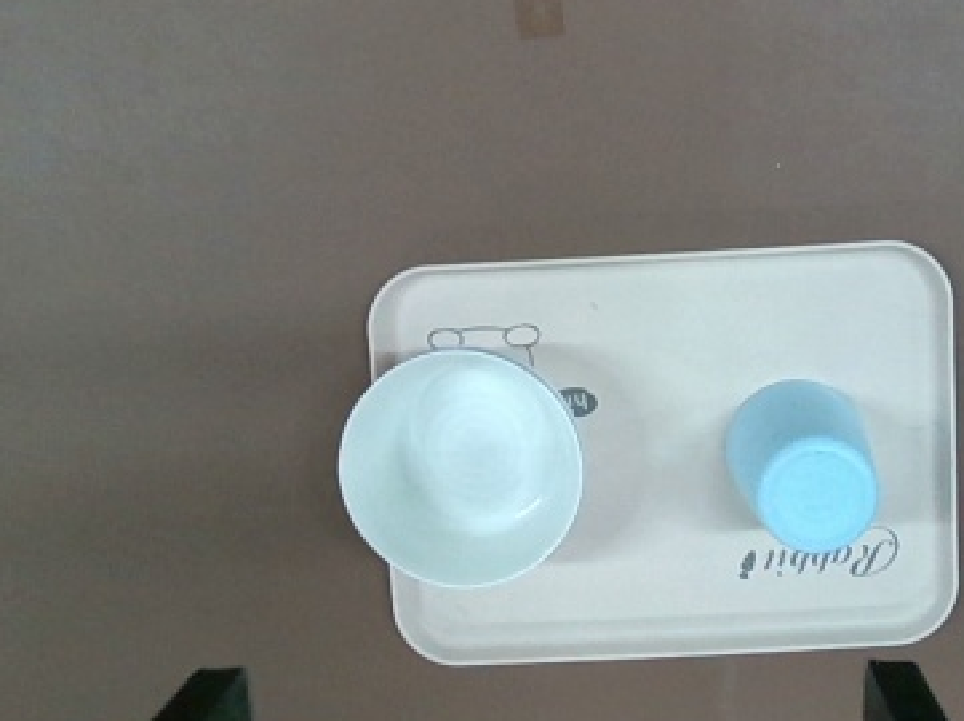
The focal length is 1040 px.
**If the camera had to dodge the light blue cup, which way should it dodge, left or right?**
left

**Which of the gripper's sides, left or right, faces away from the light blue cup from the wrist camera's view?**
left

